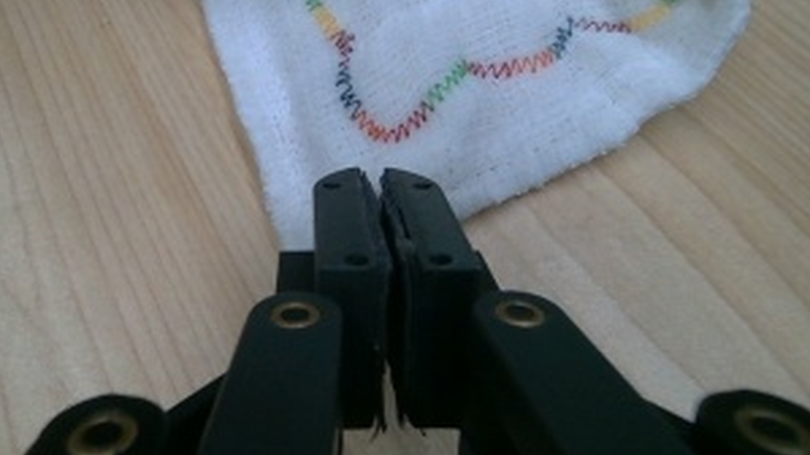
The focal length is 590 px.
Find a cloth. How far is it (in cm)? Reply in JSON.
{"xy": [475, 4], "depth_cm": 14.0}
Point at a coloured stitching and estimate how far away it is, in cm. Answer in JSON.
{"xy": [518, 66], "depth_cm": 13.5}
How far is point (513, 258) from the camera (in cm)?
11.8
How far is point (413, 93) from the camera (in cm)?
11.3
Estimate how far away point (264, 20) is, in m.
0.13
